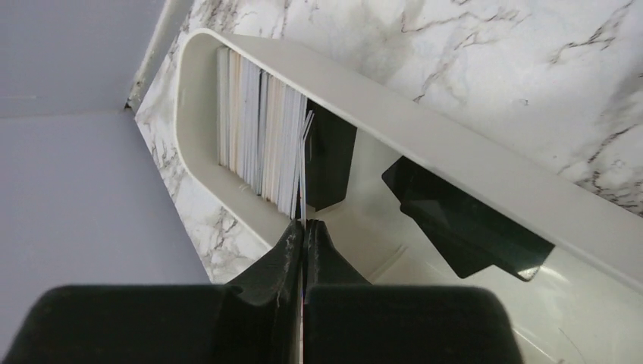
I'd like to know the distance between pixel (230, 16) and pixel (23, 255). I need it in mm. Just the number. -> 345
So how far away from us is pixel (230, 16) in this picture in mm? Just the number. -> 283
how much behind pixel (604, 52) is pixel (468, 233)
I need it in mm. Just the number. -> 56
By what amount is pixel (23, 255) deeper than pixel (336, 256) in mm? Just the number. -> 261
